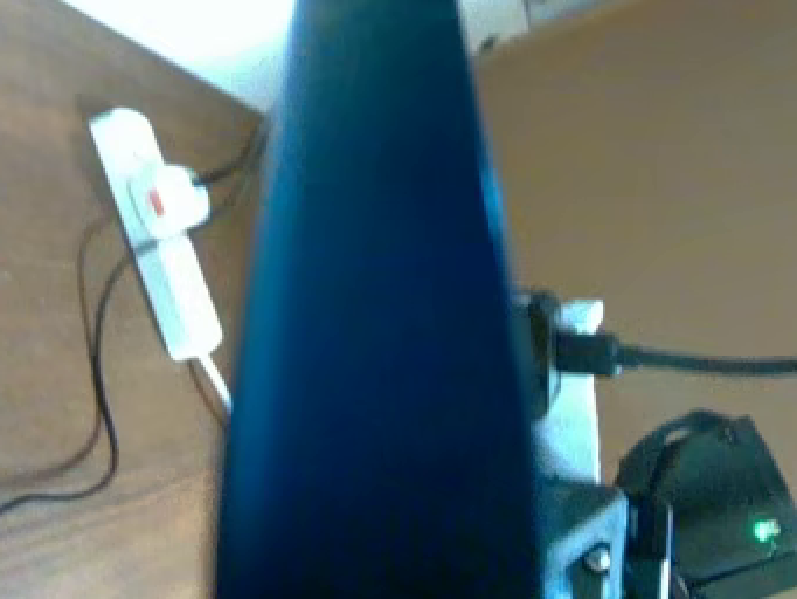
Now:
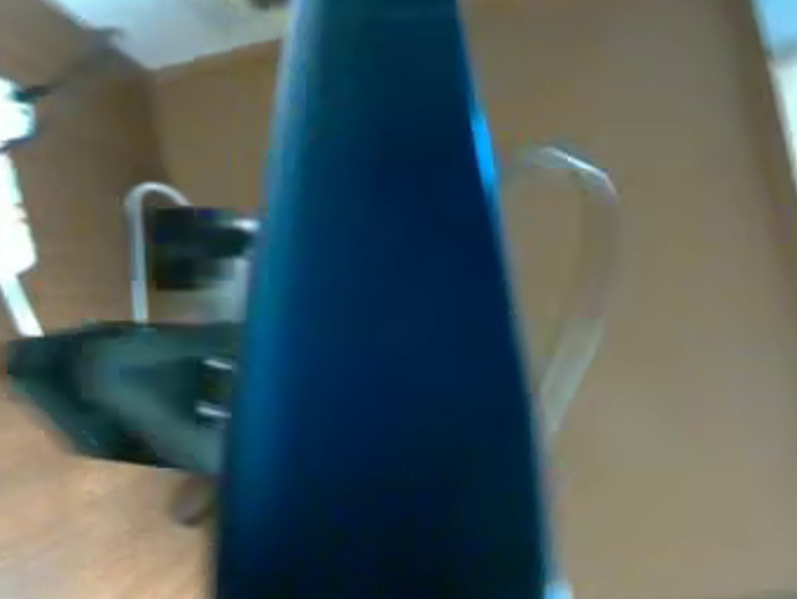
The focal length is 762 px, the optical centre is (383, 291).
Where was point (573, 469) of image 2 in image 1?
hidden
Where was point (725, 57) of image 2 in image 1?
out of view
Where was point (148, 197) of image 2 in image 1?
hidden
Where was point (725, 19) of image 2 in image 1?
out of view
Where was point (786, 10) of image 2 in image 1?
out of view
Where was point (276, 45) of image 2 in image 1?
hidden
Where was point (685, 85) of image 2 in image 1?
out of view
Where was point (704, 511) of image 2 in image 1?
out of view
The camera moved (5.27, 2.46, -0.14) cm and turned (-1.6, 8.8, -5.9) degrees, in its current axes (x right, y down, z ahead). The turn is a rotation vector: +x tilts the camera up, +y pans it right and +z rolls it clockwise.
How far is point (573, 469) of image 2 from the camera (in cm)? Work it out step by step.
Same point in image 1: hidden, so can't triangulate
Estimated depth ~ 91.8 cm
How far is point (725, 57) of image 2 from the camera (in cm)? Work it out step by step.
Same point in image 1: out of view, so can't triangulate
Estimated depth ~ 91.5 cm
